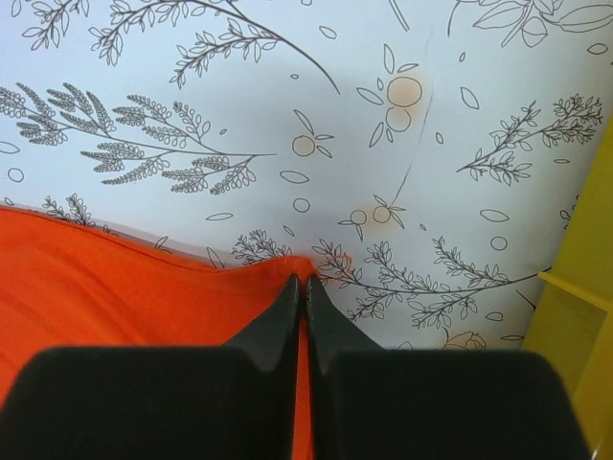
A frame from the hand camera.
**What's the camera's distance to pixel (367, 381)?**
It's roughly 32 mm from the lens.

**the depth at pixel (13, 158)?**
About 151 mm from the camera.

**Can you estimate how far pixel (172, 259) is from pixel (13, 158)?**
Straight line: 76 mm.

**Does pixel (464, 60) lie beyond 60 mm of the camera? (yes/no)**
Yes

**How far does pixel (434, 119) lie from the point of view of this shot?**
That's 141 mm.

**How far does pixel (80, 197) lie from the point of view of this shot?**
Approximately 153 mm.

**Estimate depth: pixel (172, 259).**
Its depth is about 154 mm.

